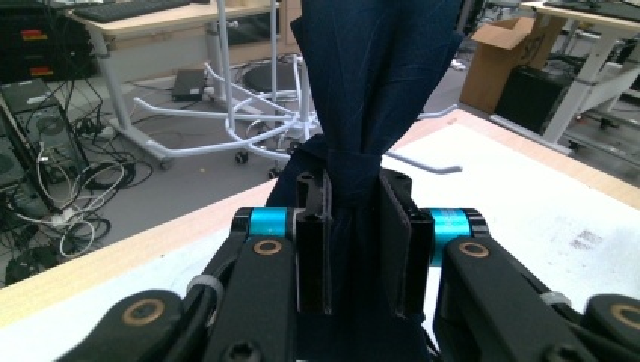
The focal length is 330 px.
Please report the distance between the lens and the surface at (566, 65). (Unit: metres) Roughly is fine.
Approximately 3.03 m.
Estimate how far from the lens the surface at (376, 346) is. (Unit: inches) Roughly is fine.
Approximately 4 in.
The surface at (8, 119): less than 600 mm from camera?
No.
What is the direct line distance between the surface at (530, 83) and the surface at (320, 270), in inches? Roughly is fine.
Approximately 92 in.
